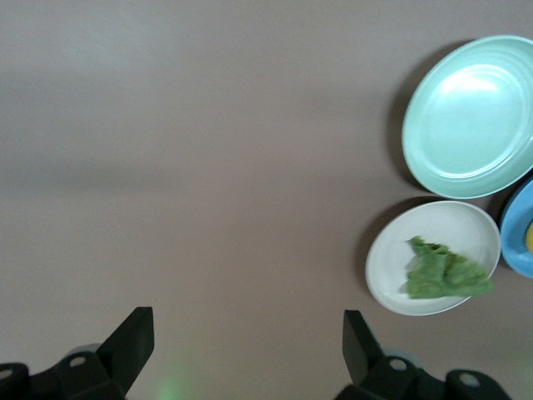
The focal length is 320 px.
Tell me the up/down offset of the mint-green plate at pixel (x=467, y=139) relative to the end effector's line of sight in the wrist image. Give it in cm. Roughly is fine. Digits only. Use signs: + is down. Answer: -12
Side offset from my fingertips to the mint-green plate at pixel (x=467, y=139), in cm? Roughly is fine. Digits only. Count right as positive. Answer: 27
If the end effector travels 19 cm straight along where it's pointed, does it stop short of the mint-green plate at pixel (x=467, y=139)? (Y/N) Answer: Y
